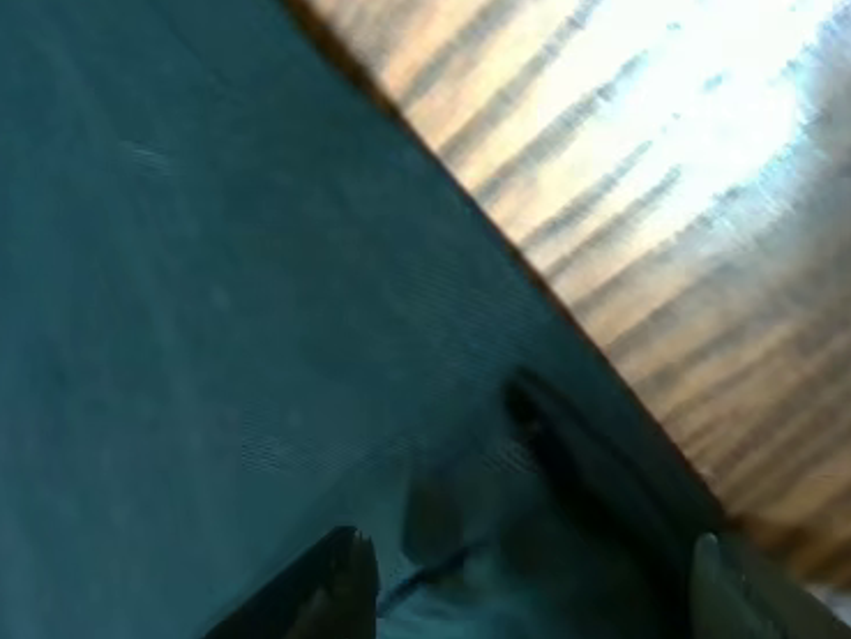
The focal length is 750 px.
the black cloth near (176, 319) left-right relation to gripper - left
estimated depth of the black cloth - 138mm
